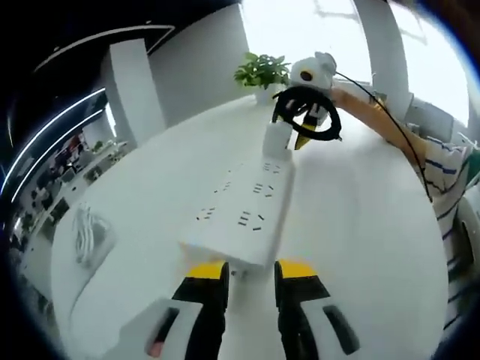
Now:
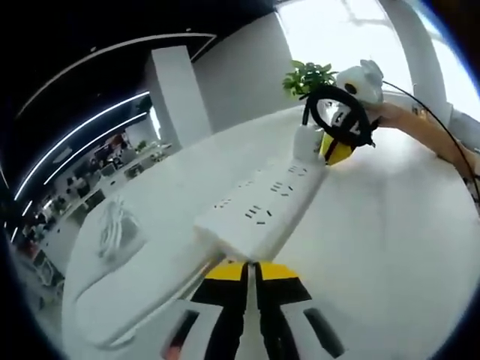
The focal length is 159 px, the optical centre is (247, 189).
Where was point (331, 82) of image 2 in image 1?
[283, 72]
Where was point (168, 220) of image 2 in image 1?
[131, 219]
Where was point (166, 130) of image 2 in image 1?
[121, 127]
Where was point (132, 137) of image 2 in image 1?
[88, 137]
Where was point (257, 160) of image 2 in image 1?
[205, 155]
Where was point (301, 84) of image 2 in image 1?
[253, 75]
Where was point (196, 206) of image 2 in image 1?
[153, 203]
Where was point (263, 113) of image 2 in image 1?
[217, 103]
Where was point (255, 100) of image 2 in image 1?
[209, 91]
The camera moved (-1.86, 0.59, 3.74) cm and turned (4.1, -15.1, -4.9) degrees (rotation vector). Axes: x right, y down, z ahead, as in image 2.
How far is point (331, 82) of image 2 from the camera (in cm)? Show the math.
In image 1: (283, 72)
Lens distortion: too large to triangulate
Depth by eye ≈ 69.5 cm
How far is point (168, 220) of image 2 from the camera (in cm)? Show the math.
In image 1: (131, 219)
Lens distortion: too large to triangulate
Depth by eye ≈ 23.6 cm
